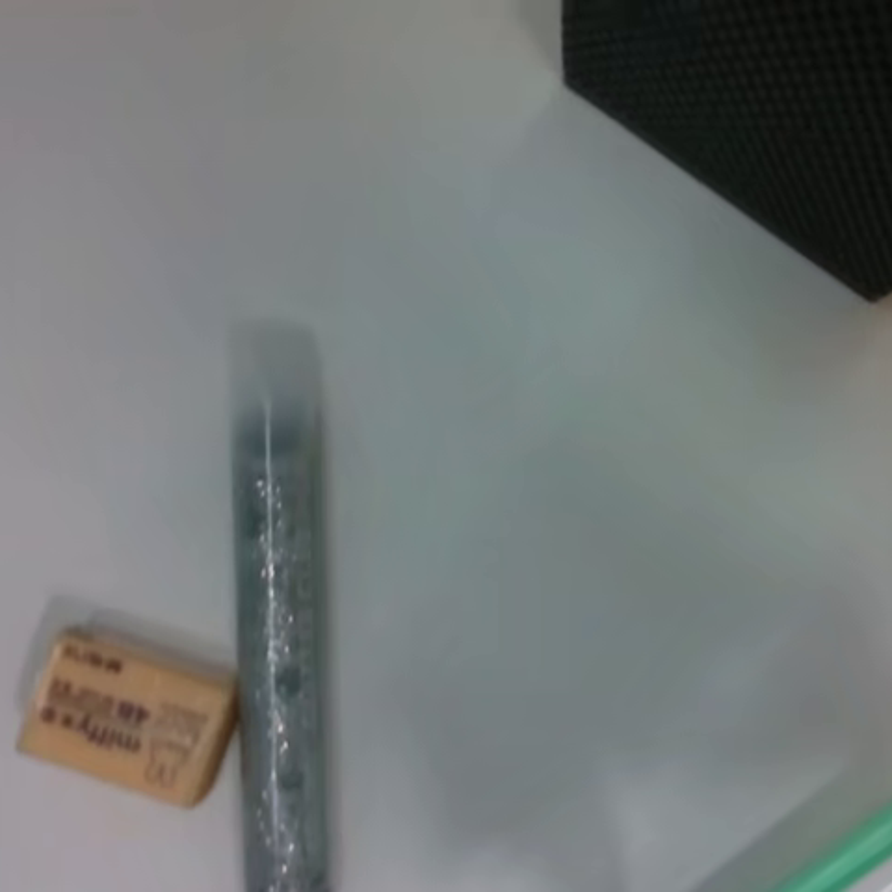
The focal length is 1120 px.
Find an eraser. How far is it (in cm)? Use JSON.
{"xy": [125, 716], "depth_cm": 19.2}
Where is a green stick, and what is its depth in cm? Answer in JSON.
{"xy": [863, 844], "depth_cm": 19.5}
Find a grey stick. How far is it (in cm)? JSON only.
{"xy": [281, 612], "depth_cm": 19.4}
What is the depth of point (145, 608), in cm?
20.3
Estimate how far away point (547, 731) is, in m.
0.20
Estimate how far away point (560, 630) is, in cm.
20.3
